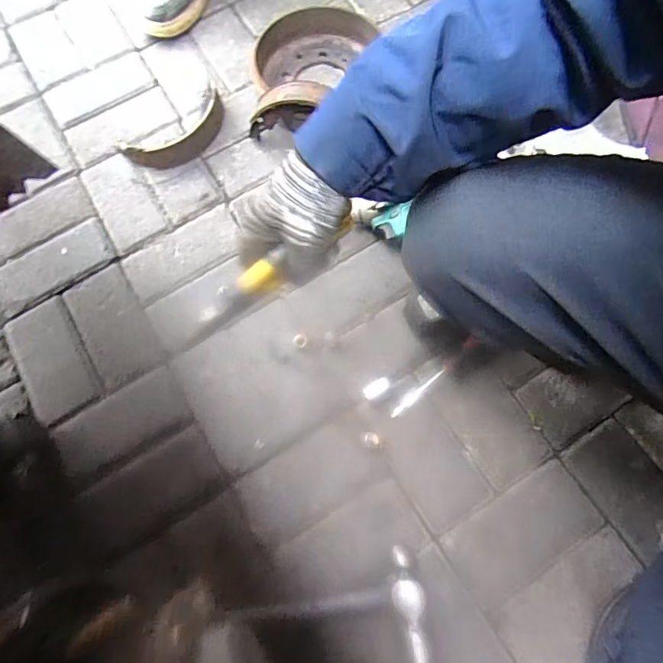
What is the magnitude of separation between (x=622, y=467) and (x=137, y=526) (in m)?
0.65

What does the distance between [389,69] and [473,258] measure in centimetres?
14.4

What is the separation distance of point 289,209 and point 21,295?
0.60m

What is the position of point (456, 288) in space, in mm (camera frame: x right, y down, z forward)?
(100, -35, 344)

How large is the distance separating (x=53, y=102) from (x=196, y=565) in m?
0.87

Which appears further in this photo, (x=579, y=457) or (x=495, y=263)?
(x=579, y=457)

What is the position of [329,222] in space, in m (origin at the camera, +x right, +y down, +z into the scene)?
(-0.001, -0.084, 0.332)

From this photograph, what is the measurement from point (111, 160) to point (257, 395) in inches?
20.12

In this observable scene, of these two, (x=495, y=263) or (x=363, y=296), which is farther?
(x=363, y=296)

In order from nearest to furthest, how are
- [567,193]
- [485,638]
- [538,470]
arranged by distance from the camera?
1. [567,193]
2. [485,638]
3. [538,470]

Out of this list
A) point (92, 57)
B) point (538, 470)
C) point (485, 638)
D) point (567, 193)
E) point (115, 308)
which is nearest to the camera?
point (567, 193)

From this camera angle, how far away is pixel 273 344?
639 millimetres

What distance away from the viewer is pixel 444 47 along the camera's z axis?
272 millimetres

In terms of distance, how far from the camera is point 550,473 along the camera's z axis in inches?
22.65

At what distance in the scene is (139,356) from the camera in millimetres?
644

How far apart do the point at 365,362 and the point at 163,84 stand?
0.67 m

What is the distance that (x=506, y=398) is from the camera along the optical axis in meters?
0.61

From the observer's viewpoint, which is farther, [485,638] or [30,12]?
[30,12]

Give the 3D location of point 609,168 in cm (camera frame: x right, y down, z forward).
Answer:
(21.9, -12.8, 33.8)

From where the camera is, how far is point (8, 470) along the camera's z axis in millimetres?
557

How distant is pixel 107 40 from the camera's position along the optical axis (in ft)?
2.81

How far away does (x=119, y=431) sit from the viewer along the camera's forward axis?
1.978 ft

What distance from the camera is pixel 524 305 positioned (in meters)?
0.33
